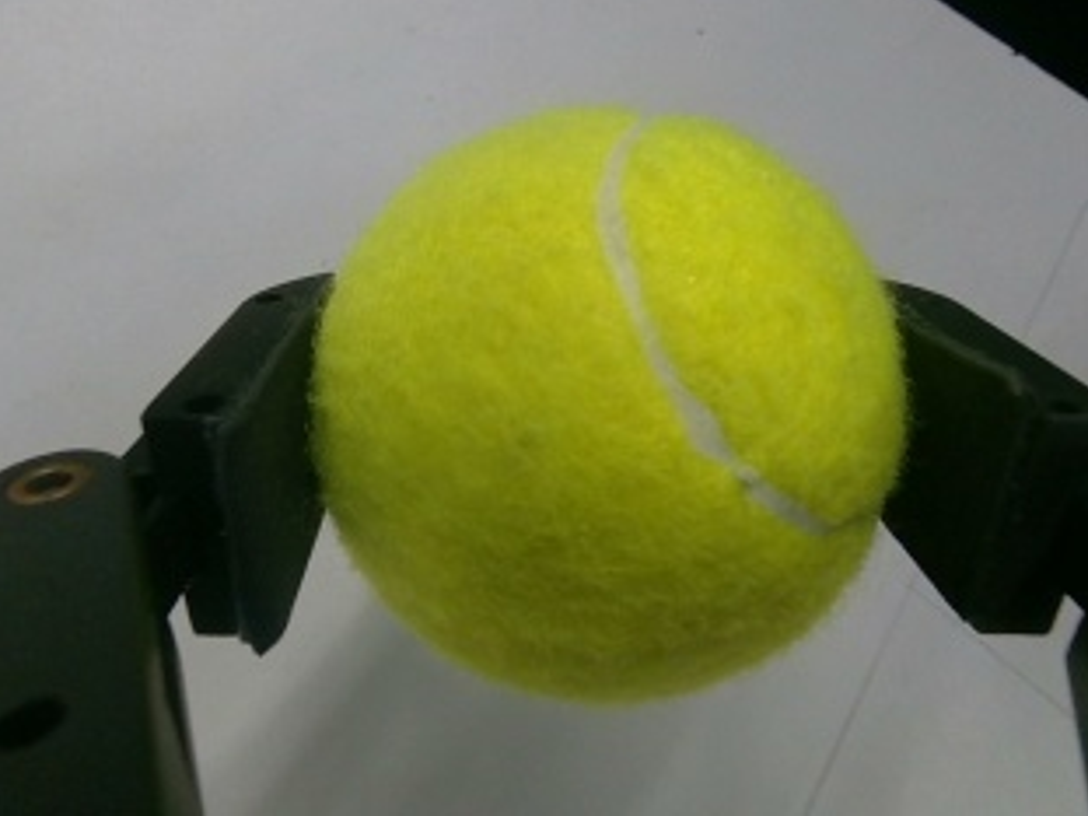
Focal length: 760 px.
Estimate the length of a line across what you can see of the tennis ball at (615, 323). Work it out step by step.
Physical span ≈ 5.2 cm
Edges: (578, 699), (636, 117)
Apparent span = √((636 - 578)² + (699 - 117)²) = 585 px
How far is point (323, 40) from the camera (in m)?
0.228
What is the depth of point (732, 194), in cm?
5.9
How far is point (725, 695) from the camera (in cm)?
16.8
